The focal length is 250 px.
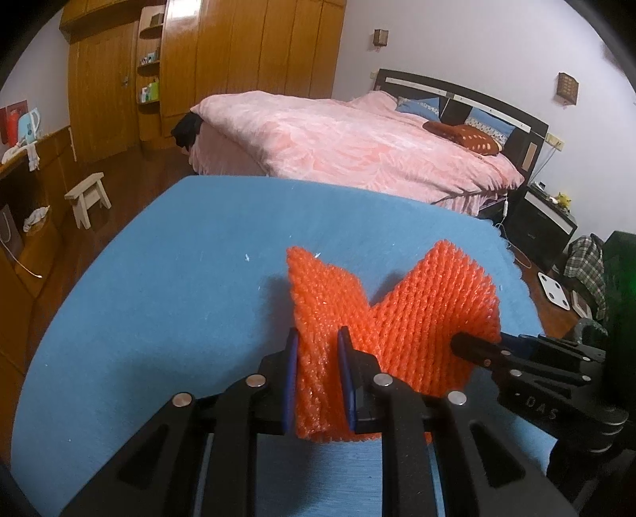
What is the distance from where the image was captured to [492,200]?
110.8 cm

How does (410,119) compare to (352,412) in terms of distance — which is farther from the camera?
(410,119)

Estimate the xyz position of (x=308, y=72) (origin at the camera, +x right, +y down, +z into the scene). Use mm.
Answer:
(-123, -2594, 2397)

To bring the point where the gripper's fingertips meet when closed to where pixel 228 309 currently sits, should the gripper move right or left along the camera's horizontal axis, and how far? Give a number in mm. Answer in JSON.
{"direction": "left", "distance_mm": 73}

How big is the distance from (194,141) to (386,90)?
210.1cm

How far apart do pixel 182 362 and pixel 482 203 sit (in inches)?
54.39

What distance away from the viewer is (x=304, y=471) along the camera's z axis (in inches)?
4.26

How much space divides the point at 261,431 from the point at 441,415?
5.8 centimetres

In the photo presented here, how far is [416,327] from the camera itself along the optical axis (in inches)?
6.51

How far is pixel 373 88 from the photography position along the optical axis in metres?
2.270

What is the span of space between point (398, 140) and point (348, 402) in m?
0.810

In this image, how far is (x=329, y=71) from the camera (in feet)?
8.268

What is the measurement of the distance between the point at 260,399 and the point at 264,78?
322.8cm

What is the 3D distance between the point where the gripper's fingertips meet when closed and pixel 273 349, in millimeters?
55

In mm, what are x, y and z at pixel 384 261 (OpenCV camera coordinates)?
(72, -10, 257)

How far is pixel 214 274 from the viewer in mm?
214

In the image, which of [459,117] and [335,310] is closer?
[335,310]

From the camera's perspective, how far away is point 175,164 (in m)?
1.754

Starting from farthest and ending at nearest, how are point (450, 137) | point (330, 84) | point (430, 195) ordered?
point (330, 84)
point (450, 137)
point (430, 195)

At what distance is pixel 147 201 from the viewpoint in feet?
4.185

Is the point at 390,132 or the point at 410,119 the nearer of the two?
the point at 390,132

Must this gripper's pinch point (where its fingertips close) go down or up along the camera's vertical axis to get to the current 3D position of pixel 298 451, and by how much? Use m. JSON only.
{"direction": "down", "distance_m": 0.075}

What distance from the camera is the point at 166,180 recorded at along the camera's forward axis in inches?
59.20

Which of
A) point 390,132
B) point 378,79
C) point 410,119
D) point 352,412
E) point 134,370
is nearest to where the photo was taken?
point 352,412

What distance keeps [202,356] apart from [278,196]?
25.0 cm

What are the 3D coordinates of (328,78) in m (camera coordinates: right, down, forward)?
(0.145, -2.667, 2.602)

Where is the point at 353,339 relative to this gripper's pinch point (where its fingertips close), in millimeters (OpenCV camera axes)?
(20, 4, 4)
